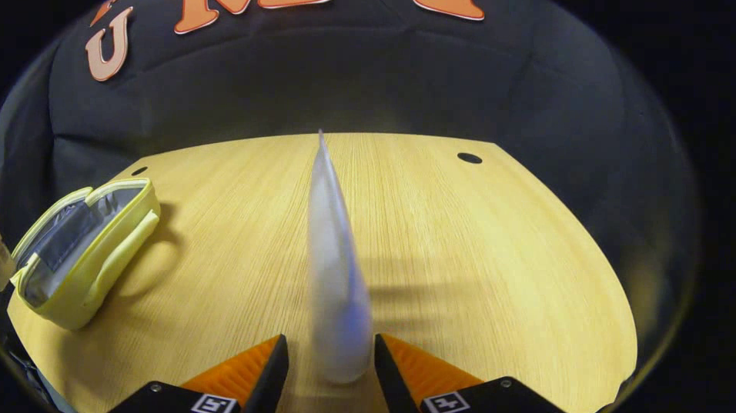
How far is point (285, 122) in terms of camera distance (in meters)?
0.549

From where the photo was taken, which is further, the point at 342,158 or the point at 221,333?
the point at 342,158

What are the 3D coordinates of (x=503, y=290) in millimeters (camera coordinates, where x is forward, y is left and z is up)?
(212, -143, -89)

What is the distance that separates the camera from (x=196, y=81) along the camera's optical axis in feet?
1.369

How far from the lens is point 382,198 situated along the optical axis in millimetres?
344

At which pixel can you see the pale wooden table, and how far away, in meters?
[486,258], 0.249 meters

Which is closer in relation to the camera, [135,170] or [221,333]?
[221,333]

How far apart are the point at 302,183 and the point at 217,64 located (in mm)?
404

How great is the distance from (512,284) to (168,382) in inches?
13.41

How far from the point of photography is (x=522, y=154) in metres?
0.609

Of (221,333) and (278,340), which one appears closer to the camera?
(278,340)

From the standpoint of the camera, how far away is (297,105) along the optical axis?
517 millimetres

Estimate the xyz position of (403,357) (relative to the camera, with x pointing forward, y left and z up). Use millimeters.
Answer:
(108, -23, -88)

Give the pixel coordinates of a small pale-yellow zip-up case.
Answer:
(85, 254)

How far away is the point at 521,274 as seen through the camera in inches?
8.99

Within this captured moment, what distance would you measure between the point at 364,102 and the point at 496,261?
1.506 ft

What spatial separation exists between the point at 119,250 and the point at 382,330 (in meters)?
0.302

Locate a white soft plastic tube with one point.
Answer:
(333, 274)

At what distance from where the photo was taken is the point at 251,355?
98mm

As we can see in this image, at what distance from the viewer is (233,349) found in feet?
0.468
